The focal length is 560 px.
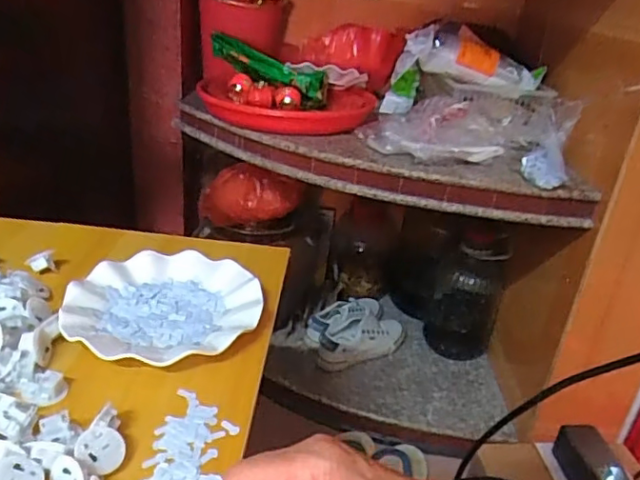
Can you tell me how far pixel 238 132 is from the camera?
105.6 centimetres

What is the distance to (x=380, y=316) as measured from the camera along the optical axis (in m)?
1.435

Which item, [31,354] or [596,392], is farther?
[596,392]

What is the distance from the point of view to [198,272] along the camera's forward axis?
609mm

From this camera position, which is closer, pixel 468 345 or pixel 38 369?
pixel 38 369

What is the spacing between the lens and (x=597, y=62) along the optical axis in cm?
94.5

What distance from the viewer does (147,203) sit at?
1390 mm

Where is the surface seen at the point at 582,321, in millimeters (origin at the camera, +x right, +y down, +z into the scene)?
(459, 143, 974)

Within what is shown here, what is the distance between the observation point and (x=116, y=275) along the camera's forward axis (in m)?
0.587

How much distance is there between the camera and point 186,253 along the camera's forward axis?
62.2 cm

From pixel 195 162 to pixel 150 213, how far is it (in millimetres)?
178

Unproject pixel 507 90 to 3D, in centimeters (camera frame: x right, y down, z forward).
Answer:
(33.6, -27.0, 100.0)

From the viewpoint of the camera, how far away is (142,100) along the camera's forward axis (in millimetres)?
1172

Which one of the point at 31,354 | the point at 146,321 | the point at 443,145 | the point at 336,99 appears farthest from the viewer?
the point at 336,99

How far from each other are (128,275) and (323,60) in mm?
788

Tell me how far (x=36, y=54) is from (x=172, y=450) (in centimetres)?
97.4

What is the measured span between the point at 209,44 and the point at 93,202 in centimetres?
48.5

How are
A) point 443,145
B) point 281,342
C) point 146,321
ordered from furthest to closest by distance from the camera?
1. point 281,342
2. point 443,145
3. point 146,321

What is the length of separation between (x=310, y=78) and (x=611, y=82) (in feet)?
1.737

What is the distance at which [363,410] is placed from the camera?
45.33 inches

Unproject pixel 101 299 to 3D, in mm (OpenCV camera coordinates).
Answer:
(-217, 59, 552)

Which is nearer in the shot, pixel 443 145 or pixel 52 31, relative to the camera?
pixel 443 145

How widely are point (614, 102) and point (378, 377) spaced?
0.720m
